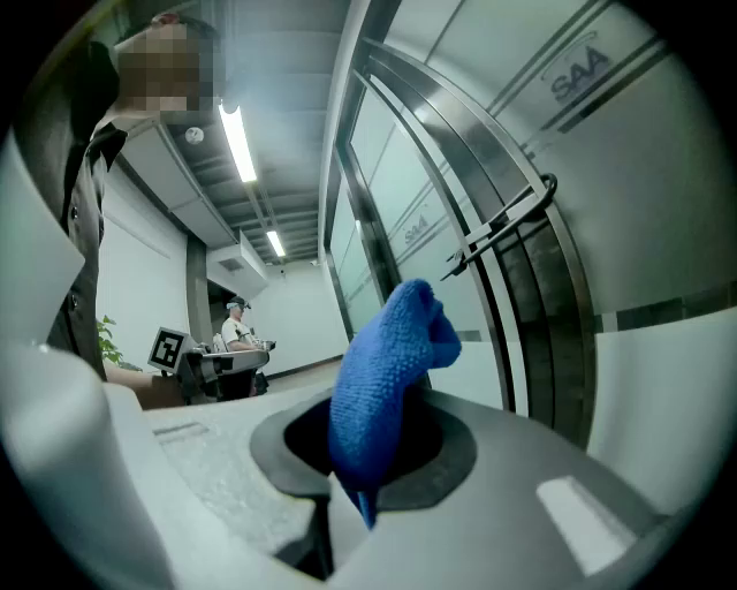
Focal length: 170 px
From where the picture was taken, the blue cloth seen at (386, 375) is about 73 millimeters away.
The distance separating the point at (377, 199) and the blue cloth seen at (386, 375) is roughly 1241 millimeters.
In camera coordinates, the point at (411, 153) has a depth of 674 millimeters.
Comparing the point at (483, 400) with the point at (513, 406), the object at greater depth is the point at (483, 400).
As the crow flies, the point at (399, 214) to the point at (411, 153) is 328 millimeters.
